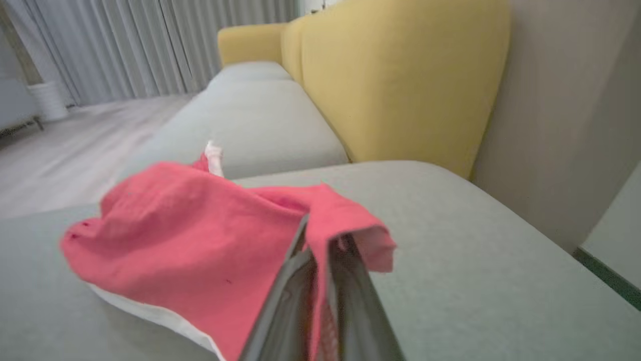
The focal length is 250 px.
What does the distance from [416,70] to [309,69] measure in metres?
0.85

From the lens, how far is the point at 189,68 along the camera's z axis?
301.5 centimetres

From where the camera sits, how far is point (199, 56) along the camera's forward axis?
9.756 ft

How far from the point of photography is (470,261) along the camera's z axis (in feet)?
0.83

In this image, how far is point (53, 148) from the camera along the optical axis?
5.604 ft

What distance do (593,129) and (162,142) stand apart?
37.02 inches

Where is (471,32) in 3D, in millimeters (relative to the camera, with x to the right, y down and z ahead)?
(291, -325, 463)

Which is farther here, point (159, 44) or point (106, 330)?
point (159, 44)

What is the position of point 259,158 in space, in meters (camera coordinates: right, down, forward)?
(-0.142, -0.097, 0.569)

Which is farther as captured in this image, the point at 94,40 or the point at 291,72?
the point at 94,40

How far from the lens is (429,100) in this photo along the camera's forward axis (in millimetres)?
516

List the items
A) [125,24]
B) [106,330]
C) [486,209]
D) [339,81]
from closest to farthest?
1. [106,330]
2. [486,209]
3. [339,81]
4. [125,24]

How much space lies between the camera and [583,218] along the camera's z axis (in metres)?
0.58

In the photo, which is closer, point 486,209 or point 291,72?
point 486,209

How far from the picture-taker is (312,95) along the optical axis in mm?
1194

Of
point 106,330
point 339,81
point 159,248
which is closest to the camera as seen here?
point 159,248

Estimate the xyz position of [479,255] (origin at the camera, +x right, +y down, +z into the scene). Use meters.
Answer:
(0.170, 0.058, 0.262)

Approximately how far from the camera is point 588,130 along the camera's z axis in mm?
431

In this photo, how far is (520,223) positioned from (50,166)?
7.359 feet

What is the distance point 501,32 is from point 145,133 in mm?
2186

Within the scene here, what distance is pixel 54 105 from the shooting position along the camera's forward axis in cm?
229.8

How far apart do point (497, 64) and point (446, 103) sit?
130 mm

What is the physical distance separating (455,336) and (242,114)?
784 mm
